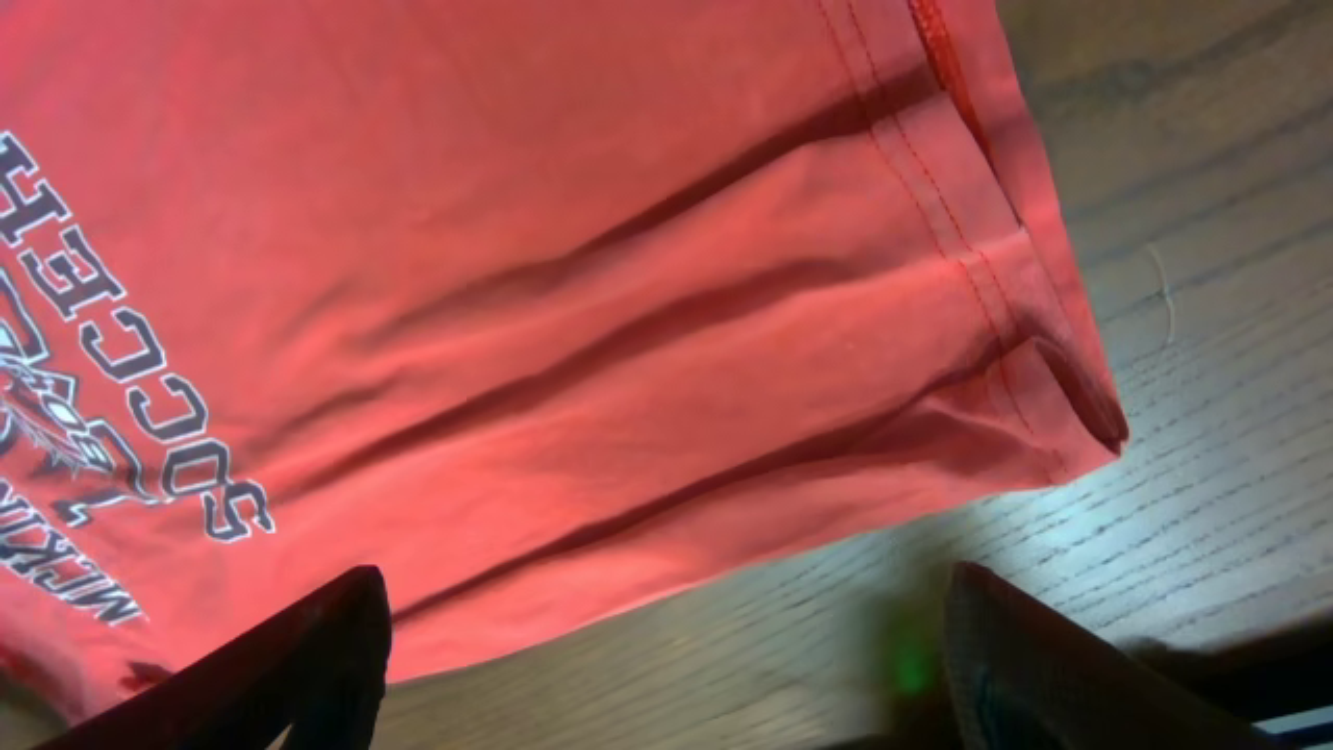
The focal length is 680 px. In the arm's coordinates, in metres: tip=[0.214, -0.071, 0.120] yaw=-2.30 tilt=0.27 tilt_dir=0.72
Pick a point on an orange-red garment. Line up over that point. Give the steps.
Orange-red garment: pixel (548, 303)
Spot straight below the gripper: (775, 325)
Offset right in the picture ≈ -0.079 m
Offset up in the picture ≈ 0.000 m
Picture right, in the arm's axes = (cos(yaw), sin(yaw)) = (cos(-2.30), sin(-2.30)) = (-0.666, -0.746)
Picture up, in the arm's axes = (-sin(yaw), cos(yaw)) = (0.746, -0.666)
Move = offset right × picture right + offset up × picture up = -0.079 × (-0.666, -0.746) + 0.000 × (0.746, -0.666) = (0.053, 0.059) m
New position = tip + move = (0.214, -0.071) + (0.053, 0.059) = (0.267, -0.012) m
Distance to move = √(0.053² + 0.059²) = 0.079 m
Lined up to begin with (within 0.02 m)? 0.079 ≥ 0.02, so no
